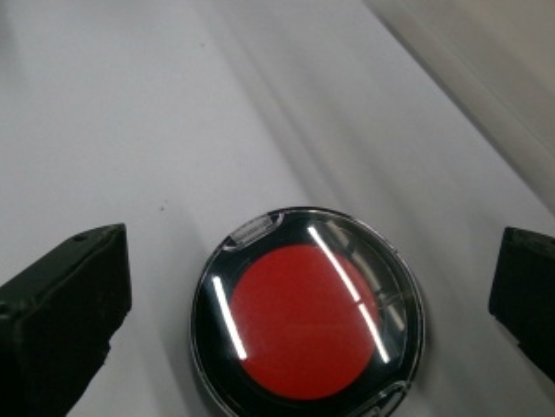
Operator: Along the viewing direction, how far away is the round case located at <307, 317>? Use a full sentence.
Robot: The depth of the round case located at <307, 317> is 0.101 m.
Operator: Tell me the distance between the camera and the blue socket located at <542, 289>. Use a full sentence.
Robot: I don't see the blue socket anywhere in the frame.
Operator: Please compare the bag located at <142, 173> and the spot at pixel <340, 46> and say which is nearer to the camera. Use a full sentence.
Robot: I can't see the bag here.
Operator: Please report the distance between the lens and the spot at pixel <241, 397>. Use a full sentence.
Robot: From the viewpoint of this photo, the spot at pixel <241, 397> is 0.094 m away.
